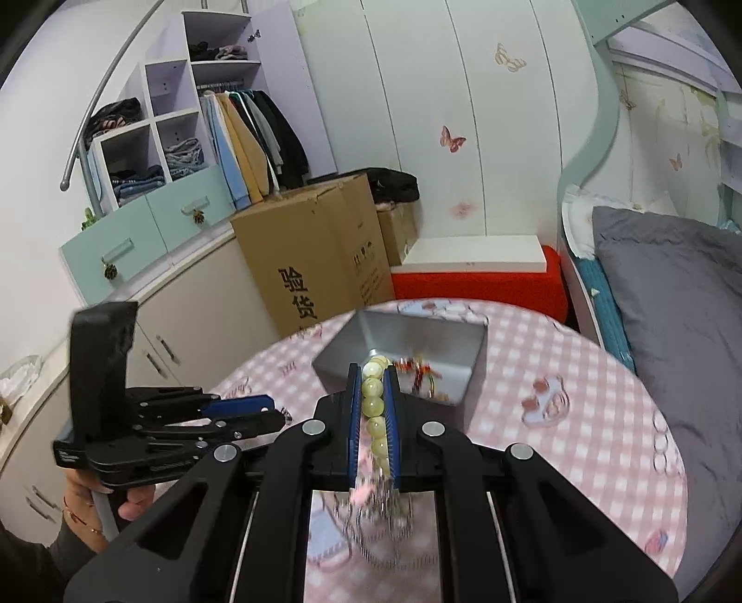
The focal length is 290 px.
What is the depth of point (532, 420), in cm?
21.6
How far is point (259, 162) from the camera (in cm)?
106.7
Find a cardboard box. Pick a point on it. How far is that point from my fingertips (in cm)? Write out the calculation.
Where the fingertips would meet: pixel (372, 381), depth ≈ 12.9 cm
Cardboard box: pixel (313, 243), depth ≈ 86.1 cm
Forward = object depth − fingertip depth = 86.1 − 12.9 = 73.2 cm
Right of the fingertips ≈ -17.5 cm
Down from the fingertips ≈ -21.6 cm
Distance = √(forward² + right² + down²) = √(73.2² + (-17.5)² + (-21.6)²) = 78.3 cm
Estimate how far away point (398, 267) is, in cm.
125.9
